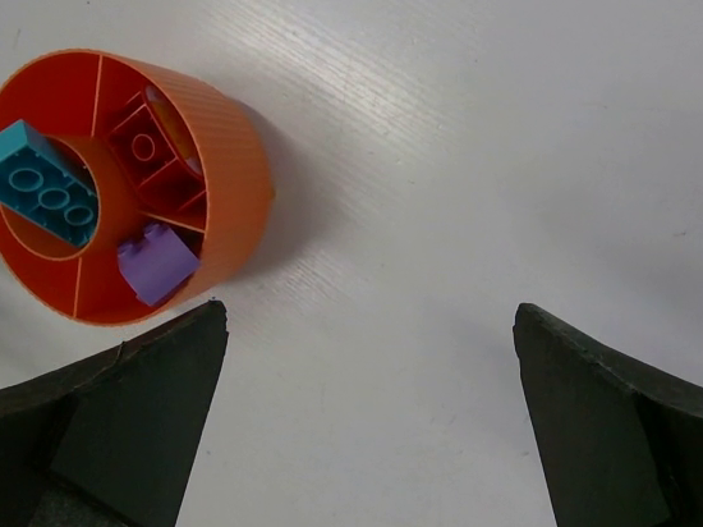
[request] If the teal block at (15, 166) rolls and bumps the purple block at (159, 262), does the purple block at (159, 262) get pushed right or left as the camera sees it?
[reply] right
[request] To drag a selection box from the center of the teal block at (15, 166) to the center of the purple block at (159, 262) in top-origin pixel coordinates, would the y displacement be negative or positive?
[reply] positive
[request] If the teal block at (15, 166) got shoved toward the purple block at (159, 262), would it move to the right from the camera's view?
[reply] yes
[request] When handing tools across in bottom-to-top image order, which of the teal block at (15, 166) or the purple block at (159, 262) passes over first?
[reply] the purple block
